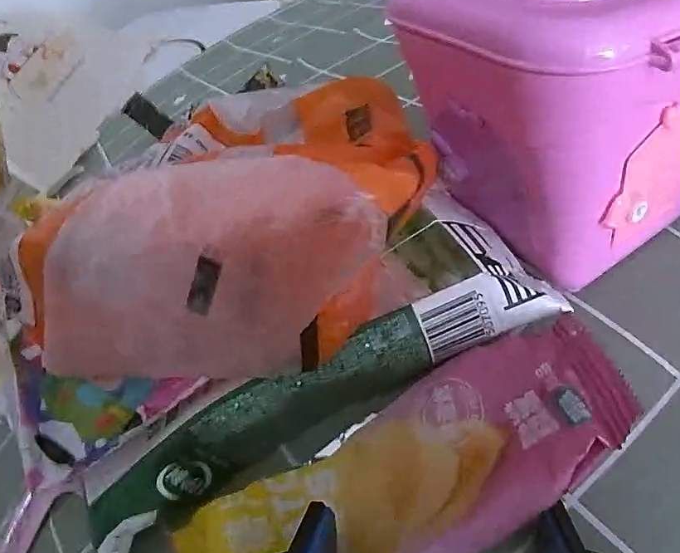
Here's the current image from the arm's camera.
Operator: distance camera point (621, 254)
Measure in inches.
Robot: 5.7 inches
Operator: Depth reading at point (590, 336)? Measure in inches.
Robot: 5.2 inches
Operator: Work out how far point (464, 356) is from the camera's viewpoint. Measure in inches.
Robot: 5.5 inches
